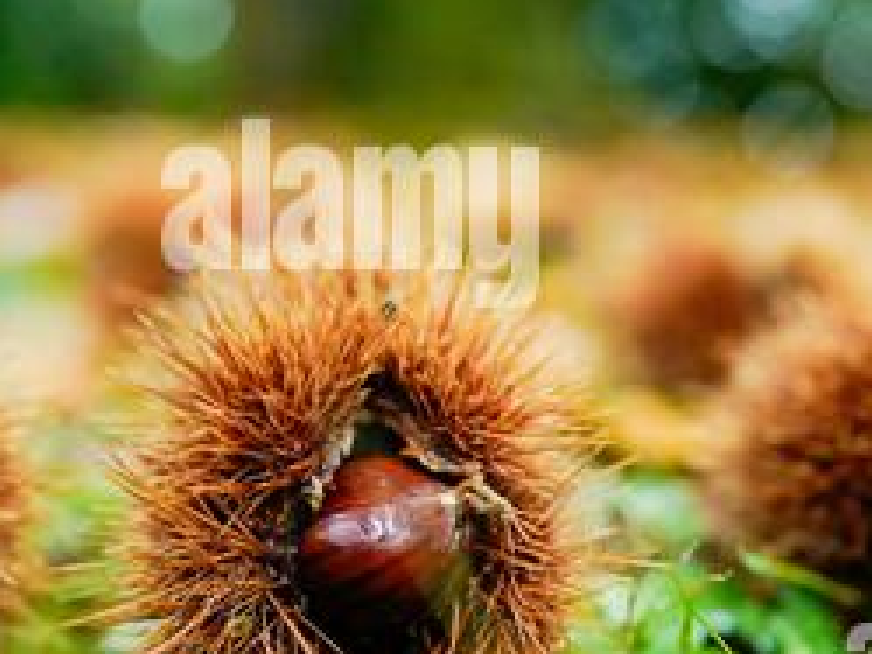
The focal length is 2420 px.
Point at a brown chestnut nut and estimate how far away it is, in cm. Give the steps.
Position in the image: (383, 550)
Edges: (341, 634), (421, 470)
Size in the image = √((421 − 341)² + (634 − 470)²) = 182 px
Real size ≈ 2.4 cm
Distance from the camera = focal length × real size / size in the image = 2420 × 2.4 / 182 = 31.9 cm
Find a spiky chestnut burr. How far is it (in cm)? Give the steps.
Position in the image: (351, 494)
Edges: (131, 452), (579, 547)
Size in the image = √((579 − 131)² + (547 − 452)²) = 458 px
Real size ≈ 6.2 cm
Distance from the camera = focal length × real size / size in the image = 2420 × 6.2 / 458 = 32.8 cm
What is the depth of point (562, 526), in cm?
33.7
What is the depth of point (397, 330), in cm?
33.7
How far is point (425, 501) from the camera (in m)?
0.323
